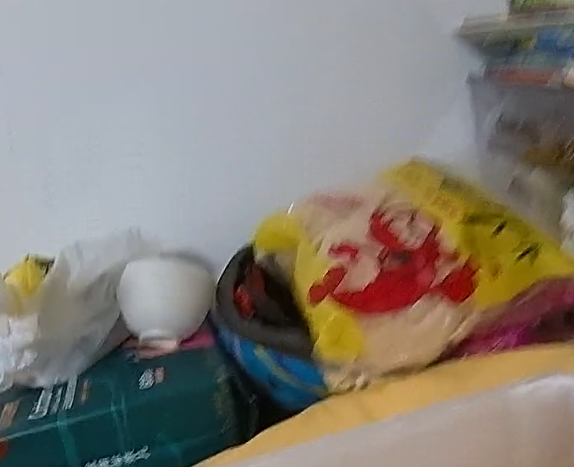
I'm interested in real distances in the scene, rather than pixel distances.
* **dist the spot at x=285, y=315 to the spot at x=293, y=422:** 0.109 m.
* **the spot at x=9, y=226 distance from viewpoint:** 0.616 m.
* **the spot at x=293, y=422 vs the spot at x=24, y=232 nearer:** The spot at x=293, y=422.
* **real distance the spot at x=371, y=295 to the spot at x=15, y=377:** 0.338 m.
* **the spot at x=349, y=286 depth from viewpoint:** 0.468 m.
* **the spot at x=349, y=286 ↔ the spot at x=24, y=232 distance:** 0.367 m.
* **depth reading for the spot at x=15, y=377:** 0.528 m.
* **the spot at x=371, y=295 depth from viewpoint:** 0.463 m.
